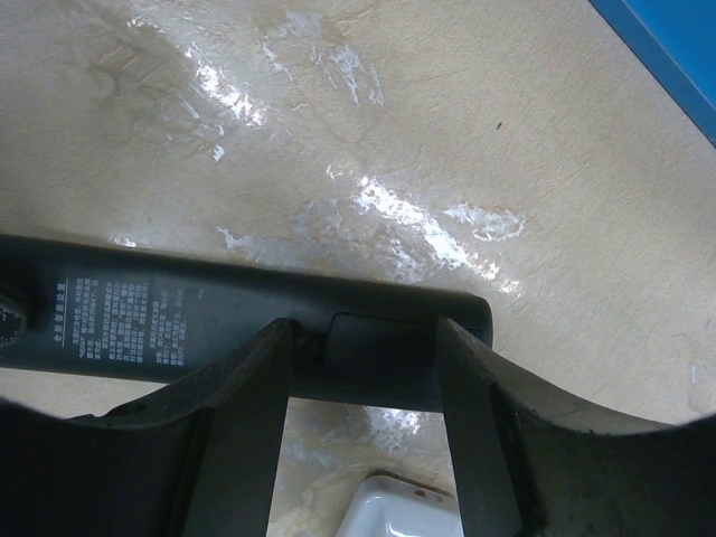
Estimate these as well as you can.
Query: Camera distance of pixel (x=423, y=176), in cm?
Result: Estimated at 16.9 centimeters.
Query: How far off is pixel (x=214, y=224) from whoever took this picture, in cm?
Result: Depth: 16.4 centimeters.
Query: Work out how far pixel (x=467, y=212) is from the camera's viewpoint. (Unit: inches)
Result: 6.8 inches.
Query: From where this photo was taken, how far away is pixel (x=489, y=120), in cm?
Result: 16.8 centimeters from the camera.
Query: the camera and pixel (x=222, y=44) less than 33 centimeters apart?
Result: Yes
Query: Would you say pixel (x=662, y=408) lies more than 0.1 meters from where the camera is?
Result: Yes
